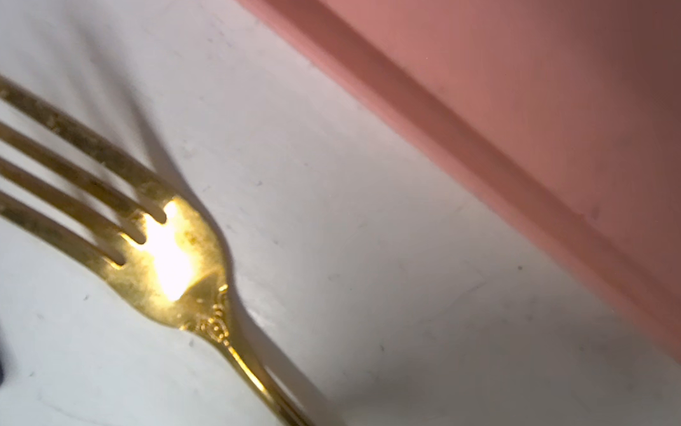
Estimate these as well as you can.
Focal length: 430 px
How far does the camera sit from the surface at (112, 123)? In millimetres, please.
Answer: Somewhere near 94 millimetres.
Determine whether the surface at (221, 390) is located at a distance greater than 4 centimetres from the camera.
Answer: Yes.
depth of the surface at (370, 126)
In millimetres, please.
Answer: 90 millimetres or so.
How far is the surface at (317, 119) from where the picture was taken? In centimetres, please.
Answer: The surface at (317, 119) sits about 9.1 centimetres away.
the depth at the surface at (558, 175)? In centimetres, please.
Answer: Close to 8.8 centimetres.
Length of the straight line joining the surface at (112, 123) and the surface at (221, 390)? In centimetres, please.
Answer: Around 6.1 centimetres, point to point.
